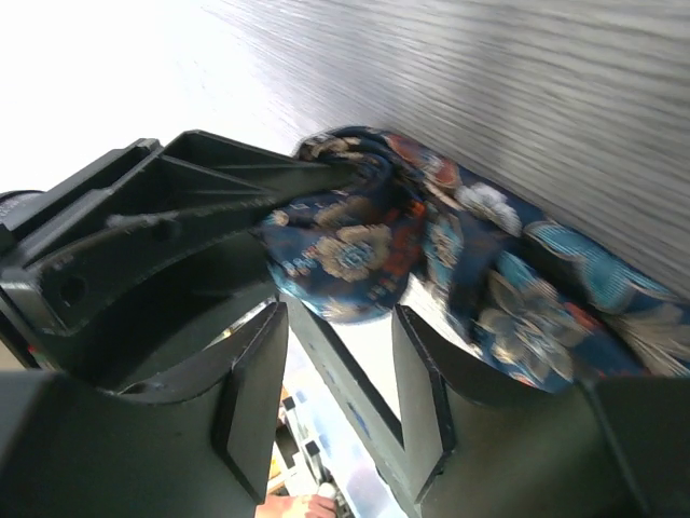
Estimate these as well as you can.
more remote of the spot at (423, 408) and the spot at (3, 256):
the spot at (3, 256)
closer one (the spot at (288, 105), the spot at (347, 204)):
the spot at (347, 204)
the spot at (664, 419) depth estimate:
3.2 cm
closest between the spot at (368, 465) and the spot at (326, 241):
the spot at (326, 241)
